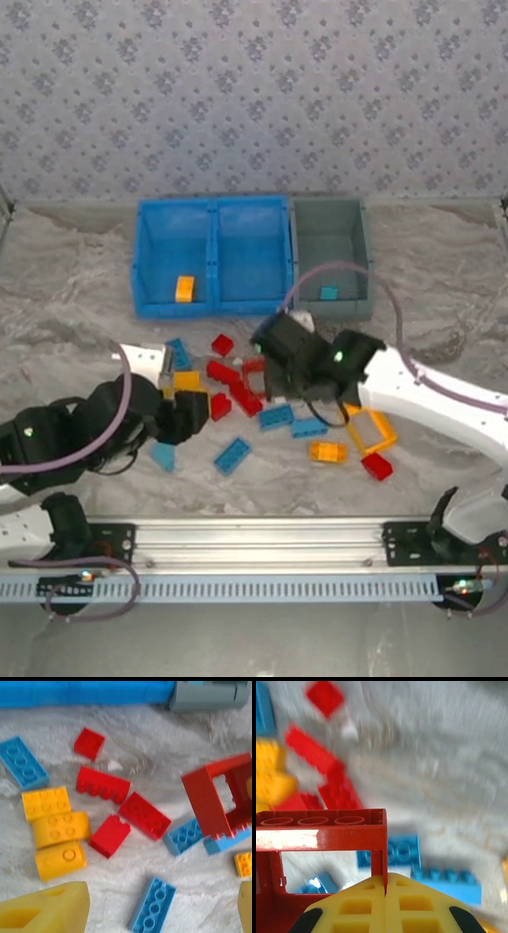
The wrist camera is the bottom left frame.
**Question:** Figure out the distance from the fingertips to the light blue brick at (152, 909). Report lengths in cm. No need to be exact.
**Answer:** About 20 cm

